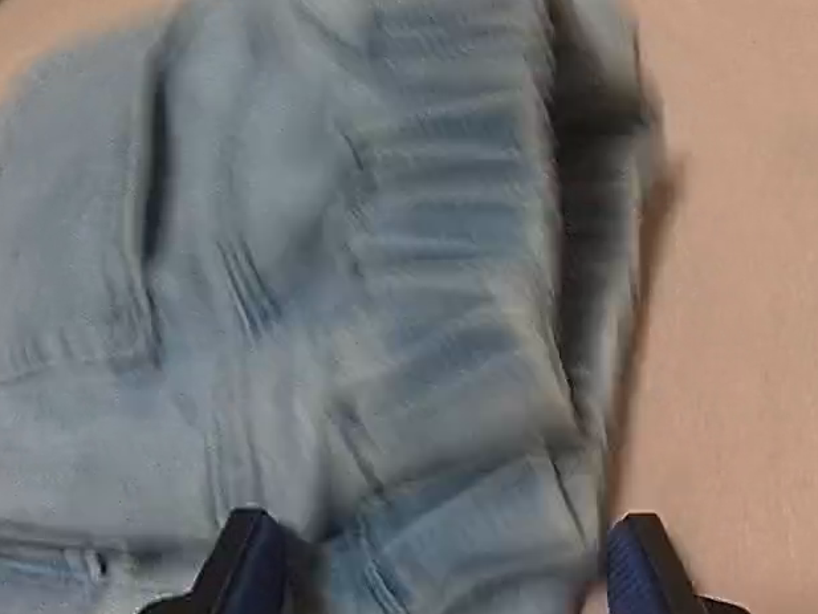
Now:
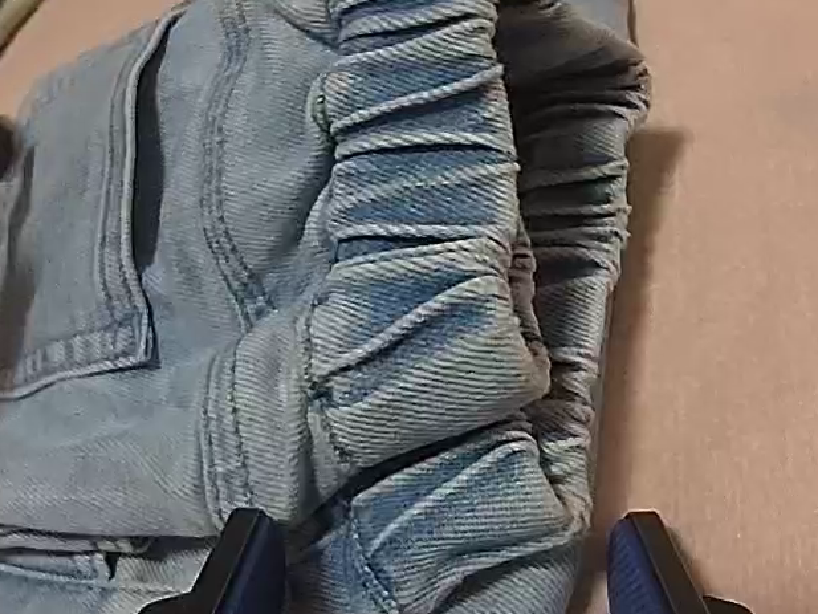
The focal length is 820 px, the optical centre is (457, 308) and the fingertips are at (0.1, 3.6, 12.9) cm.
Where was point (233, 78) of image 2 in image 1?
[254, 86]
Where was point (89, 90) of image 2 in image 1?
[93, 83]
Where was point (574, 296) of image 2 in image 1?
[585, 313]
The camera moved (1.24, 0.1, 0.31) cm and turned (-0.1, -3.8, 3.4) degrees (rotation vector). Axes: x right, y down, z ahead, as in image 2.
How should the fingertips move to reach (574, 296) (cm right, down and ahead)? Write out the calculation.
Same point in image 1: (585, 313)
Lens distortion: small
With the camera's turn undone = (585, 313) rotated by (0.1, 3.8, -3.4) degrees = (641, 302)
Parallax in x = 641 − 574 = 67 px
Pixels from centre = 641 − 457 = 184 px
Depth = (focal length × move right − pixels from centre × move ahead) ÷ parallax = (820 × 1.24 − 184 × 0.31) ÷ 67 = (1016.8 − 57.04) ÷ 67 = 959.76 ÷ 67 = 14.3 cm
Right of the camera = (x − centre x) × depth ÷ focal length = (574 − 457) × 14.3 ÷ 820 = 2.0 cm
Down from the camera = (y − centre y) × depth ÷ focal length = (296 − 308) × 14.3 ÷ 820 = -0.2 cm
From the fingertips = (right, down, depth) − fingertips = (2.0, -0.2, 14.3) − (0.1, 3.6, 12.9) = (1.9, -3.8, 1.4) cm
Between the fingers? no
